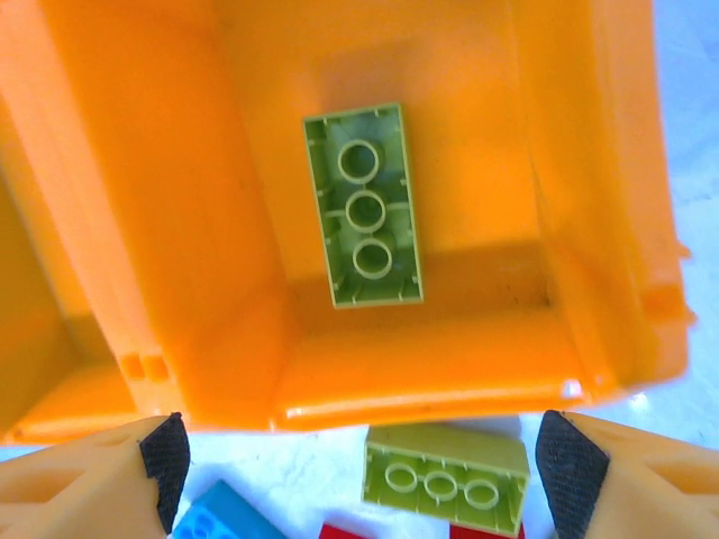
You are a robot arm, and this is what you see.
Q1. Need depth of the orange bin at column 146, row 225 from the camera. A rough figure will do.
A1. 11 cm

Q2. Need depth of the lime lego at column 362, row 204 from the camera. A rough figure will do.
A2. 15 cm

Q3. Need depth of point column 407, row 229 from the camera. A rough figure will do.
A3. 15 cm

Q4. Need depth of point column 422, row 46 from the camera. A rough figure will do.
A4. 14 cm

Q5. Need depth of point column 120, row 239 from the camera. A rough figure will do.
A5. 10 cm

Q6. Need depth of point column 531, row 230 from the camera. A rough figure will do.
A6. 16 cm

